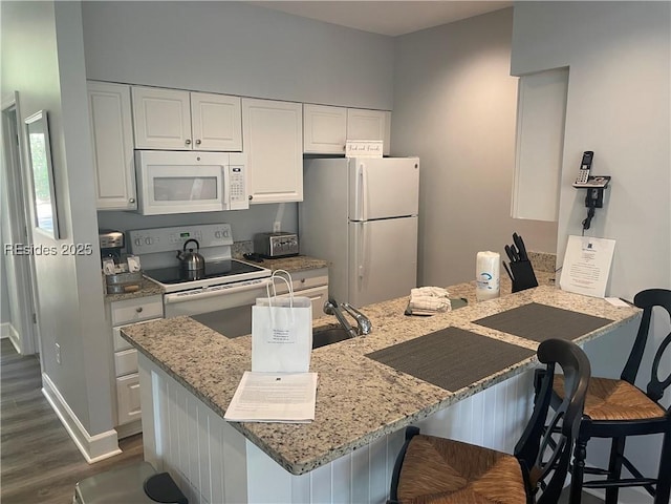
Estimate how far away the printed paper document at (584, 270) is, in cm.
238.1
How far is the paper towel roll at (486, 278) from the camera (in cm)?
241.0
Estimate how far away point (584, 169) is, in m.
2.340
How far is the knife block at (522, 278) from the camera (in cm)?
252.7
